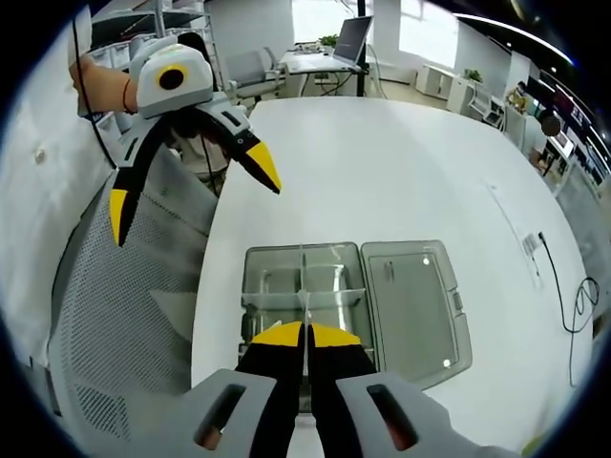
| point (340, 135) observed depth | 42.4 centimetres. |
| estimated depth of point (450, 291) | 18.5 centimetres. |
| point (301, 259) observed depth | 22.4 centimetres. |
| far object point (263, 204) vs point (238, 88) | Point (238, 88). |
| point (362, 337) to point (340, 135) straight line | 41.4 centimetres. |
